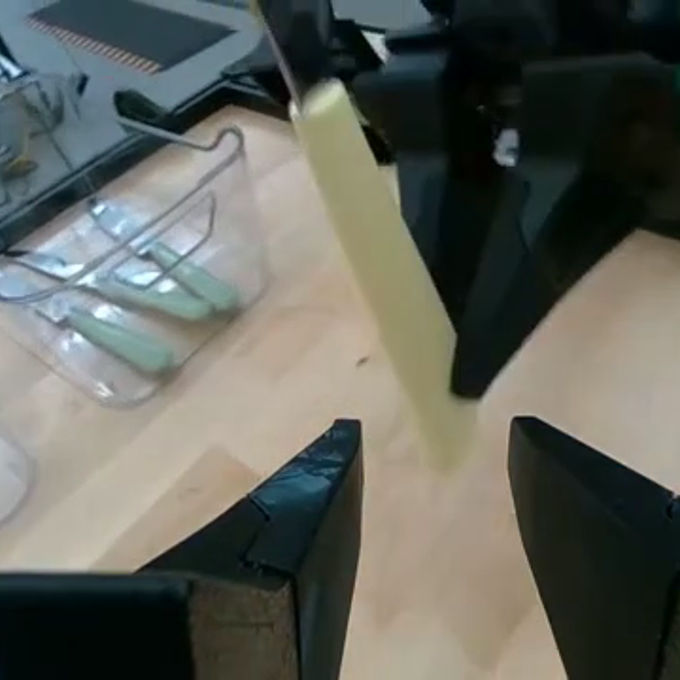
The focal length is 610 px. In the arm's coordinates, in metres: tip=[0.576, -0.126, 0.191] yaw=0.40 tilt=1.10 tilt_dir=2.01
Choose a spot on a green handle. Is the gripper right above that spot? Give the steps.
Green handle: pixel (133, 346)
Where the gripper would land: below the image
Offset right in the image ~ -0.191 m
Offset up in the image ~ 0.221 m
Image right, in the arm's axes = (cos(yaw), sin(yaw)) = (cos(0.40), sin(0.40)) = (0.921, 0.389)
Image up, in the arm's axes = (-sin(yaw), cos(yaw)) = (-0.389, 0.921)
Move = offset right * image right + offset up * image up = -0.191 * (0.921, 0.389) + 0.221 * (-0.389, 0.921) = (-0.262, 0.129) m
New position = tip + move = (0.576, -0.126) + (-0.262, 0.129) = (0.314, 0.003) m
Distance to move = sqrt((-0.262)**2 + 0.129**2) = 0.292 m
Lined up (within 0.02 m)? 0.292 >= 0.02, so no
